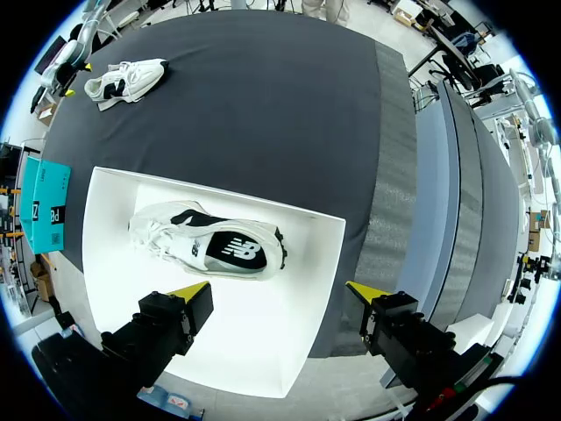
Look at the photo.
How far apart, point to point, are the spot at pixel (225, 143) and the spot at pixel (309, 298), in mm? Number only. 306
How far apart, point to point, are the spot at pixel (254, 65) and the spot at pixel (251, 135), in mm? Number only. 200
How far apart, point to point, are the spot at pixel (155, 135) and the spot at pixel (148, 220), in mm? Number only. 203
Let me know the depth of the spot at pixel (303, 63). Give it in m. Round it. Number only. 0.34
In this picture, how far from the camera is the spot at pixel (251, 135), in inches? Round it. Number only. 13
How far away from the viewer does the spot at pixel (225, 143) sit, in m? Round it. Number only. 0.32
